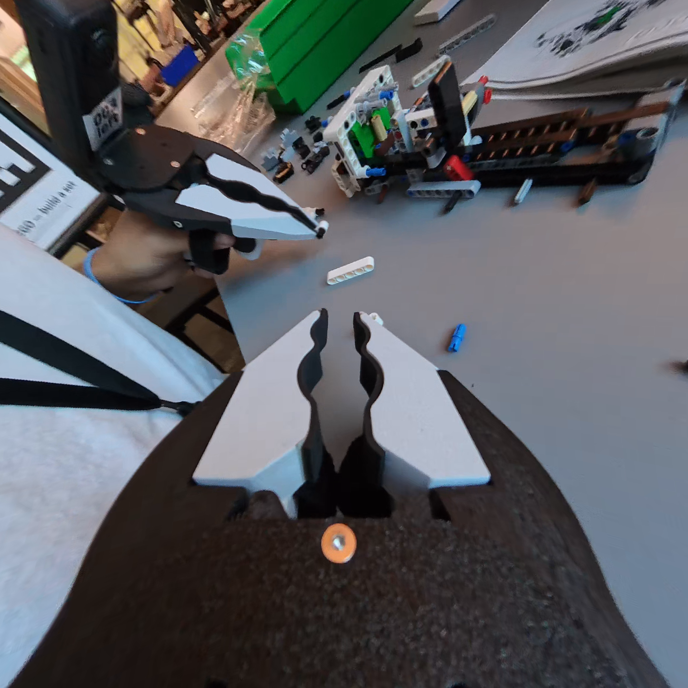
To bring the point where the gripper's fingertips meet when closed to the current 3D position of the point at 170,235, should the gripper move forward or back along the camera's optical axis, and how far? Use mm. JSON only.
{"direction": "forward", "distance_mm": 91}

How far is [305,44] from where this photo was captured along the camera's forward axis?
0.40 metres

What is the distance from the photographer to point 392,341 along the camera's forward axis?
0.11 m

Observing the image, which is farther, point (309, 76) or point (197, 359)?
point (309, 76)

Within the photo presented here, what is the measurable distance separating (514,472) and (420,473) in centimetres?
2.1

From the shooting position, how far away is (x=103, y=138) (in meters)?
0.20

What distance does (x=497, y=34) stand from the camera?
27.8cm

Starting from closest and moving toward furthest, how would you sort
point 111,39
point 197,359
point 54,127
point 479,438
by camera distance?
point 479,438 → point 111,39 → point 54,127 → point 197,359

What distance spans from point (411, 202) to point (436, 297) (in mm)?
99

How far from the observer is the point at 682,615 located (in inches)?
3.26

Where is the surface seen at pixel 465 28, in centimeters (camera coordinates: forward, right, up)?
(31.7, 13.3, 34.7)

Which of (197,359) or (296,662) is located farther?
(197,359)

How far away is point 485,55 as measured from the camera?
272 millimetres

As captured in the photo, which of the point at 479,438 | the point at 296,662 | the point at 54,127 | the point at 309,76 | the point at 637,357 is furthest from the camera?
the point at 309,76

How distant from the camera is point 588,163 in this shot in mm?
163

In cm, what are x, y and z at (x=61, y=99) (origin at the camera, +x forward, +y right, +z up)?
(17.0, -16.6, 14.4)

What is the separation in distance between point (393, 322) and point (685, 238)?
0.13 metres

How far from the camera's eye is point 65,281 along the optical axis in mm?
214

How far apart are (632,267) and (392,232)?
0.14 m

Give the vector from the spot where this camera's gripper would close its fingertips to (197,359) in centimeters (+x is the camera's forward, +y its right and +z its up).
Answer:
(15.3, -15.5, -3.2)

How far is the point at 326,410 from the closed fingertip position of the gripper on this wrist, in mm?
63

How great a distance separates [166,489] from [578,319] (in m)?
0.17

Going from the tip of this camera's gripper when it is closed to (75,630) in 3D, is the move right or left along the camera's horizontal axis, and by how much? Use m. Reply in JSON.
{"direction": "left", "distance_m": 0.040}

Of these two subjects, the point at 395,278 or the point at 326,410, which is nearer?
the point at 326,410

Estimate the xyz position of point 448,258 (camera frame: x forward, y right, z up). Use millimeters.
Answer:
(184, 67, 54)

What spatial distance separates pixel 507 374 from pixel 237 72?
63.1 centimetres

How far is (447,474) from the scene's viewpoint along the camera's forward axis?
0.06m
